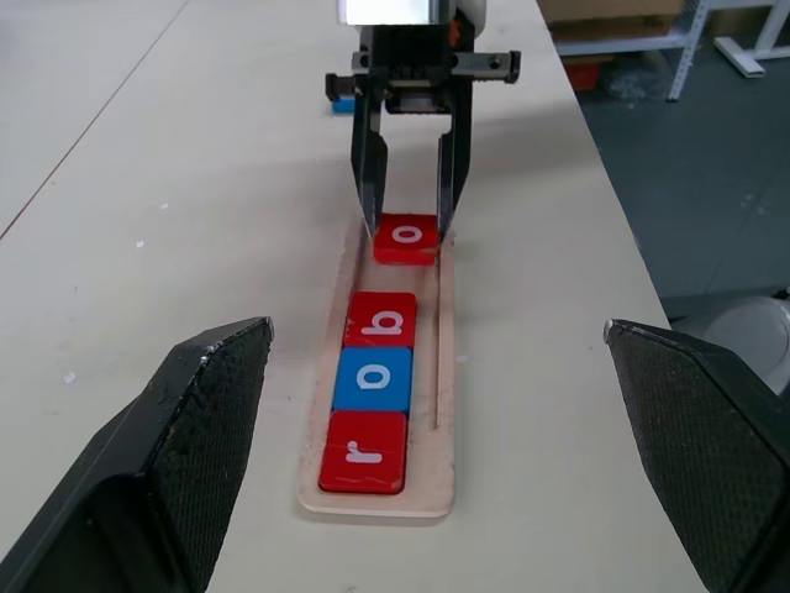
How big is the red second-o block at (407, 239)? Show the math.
Real size ≈ 3.0 cm
Endpoints: (374, 239), (437, 239)
Apparent size = 437 - 374 = 63 px
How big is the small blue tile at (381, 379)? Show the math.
Real size ≈ 3.1 cm
Endpoints: (337, 378), (409, 380)
Apparent size = √((409 - 337)² + (380 - 378)²) = 72 px
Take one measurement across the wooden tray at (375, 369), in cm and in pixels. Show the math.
Real size ≈ 5.8 cm
Endpoints: (319, 367), (453, 374)
Apparent size = √((453 - 319)² + (374 - 367)²) = 134 px
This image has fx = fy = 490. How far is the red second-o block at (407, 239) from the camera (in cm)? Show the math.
Depth = focal length · real size / apparent size = 490 · 3.0 / 63 = 23.3 cm
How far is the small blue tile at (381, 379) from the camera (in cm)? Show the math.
Depth = focal length · real size / apparent size = 490 · 3.1 / 72 = 21.1 cm
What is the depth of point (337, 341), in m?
0.219
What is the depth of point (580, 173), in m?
0.292
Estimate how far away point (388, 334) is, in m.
0.217
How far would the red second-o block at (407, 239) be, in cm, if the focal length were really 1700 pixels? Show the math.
Depth = focal length · real size / apparent size = 1700 · 3.0 / 63 = 81.0 cm
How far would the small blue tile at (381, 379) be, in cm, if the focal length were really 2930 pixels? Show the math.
Depth = focal length · real size / apparent size = 2930 · 3.1 / 72 = 126.2 cm
